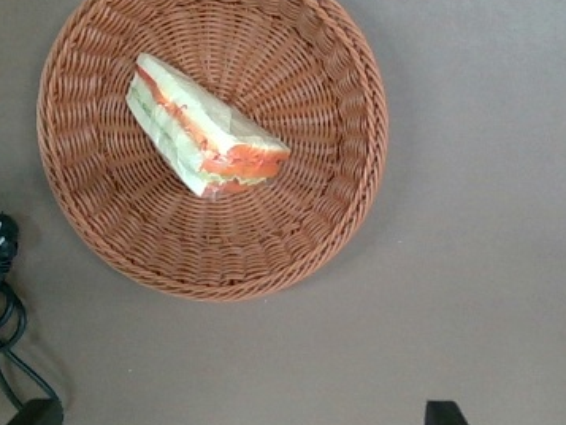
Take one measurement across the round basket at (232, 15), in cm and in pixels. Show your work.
True size ≈ 28.9 cm
Edges: (38, 123), (386, 123)
Size in pixels = 386 − 38 = 348 px
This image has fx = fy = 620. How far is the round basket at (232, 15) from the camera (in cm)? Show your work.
Distance = focal length × true size ÷ size in pixels = 620 × 28.9 ÷ 348 = 51.5 cm
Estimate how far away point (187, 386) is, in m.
0.625
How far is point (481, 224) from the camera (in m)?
0.576
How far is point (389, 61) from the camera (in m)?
0.544
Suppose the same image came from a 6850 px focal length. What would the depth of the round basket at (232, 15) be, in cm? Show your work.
Distance = focal length × true size ÷ size in pixels = 6850 × 28.9 ÷ 348 = 568.9 cm
